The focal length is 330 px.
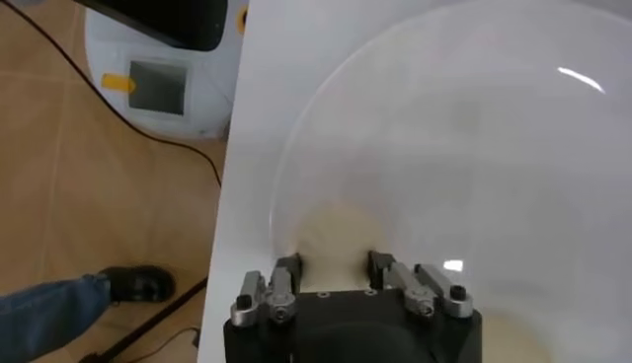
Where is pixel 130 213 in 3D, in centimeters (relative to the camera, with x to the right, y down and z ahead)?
(-66.5, 9.2, 114.3)

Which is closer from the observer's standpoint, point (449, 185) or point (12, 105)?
point (449, 185)

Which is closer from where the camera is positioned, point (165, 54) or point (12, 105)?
point (165, 54)

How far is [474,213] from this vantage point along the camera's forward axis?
0.241m

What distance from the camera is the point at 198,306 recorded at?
110.1cm

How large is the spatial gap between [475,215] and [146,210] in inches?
45.22

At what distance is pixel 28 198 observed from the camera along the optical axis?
1.201m

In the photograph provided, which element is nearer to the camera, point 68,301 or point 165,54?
point 165,54

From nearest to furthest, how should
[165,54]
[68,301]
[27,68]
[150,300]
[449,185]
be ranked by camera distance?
1. [449,185]
2. [165,54]
3. [68,301]
4. [150,300]
5. [27,68]

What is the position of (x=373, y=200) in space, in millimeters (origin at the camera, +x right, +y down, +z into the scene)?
(42, 10, 248)

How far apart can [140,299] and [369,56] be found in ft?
3.843

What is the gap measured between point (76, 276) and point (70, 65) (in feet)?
2.533

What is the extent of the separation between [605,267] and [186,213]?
1104 millimetres

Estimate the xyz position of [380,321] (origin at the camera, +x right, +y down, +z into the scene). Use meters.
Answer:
(0.027, 0.059, 0.142)

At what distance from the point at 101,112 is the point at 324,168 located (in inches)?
48.71

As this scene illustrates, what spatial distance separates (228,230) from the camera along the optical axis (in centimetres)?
26.3

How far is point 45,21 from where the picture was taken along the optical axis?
1172 millimetres

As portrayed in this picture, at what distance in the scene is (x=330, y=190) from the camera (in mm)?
243

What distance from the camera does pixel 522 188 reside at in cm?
23.6

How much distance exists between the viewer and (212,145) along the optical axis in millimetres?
1100

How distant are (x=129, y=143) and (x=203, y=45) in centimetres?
55.9

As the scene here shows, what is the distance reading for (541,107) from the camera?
0.749 feet

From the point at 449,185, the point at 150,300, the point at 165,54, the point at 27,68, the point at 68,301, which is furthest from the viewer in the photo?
the point at 27,68
